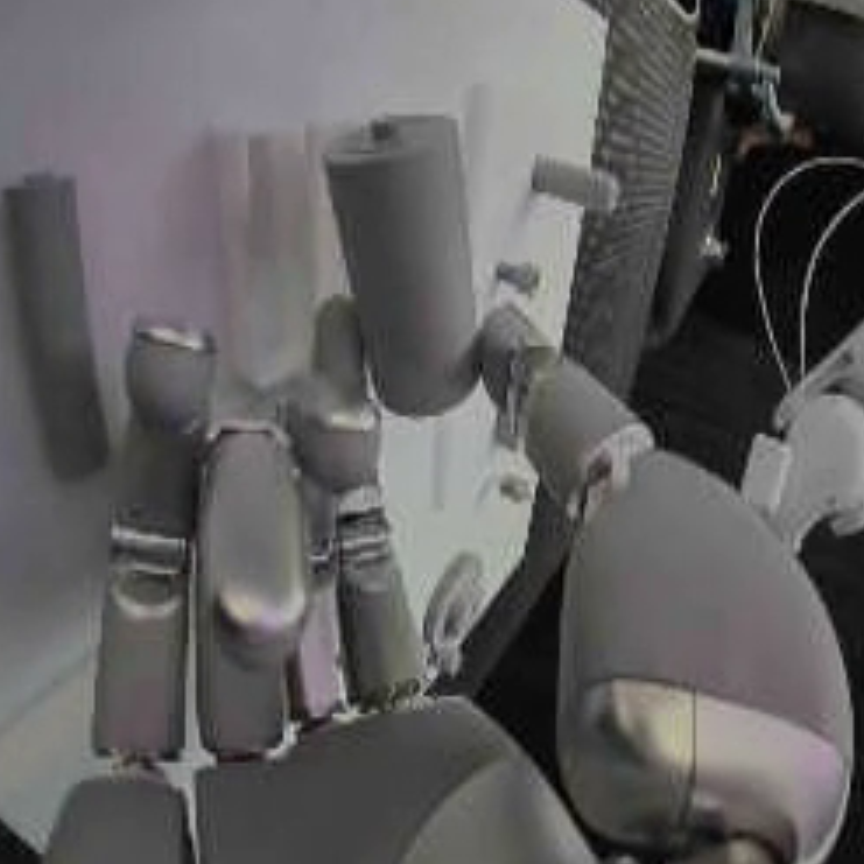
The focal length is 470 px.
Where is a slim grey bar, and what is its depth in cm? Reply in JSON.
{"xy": [54, 320], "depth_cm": 8.3}
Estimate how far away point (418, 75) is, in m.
0.148
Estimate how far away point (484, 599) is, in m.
0.397
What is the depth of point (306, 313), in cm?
14.3
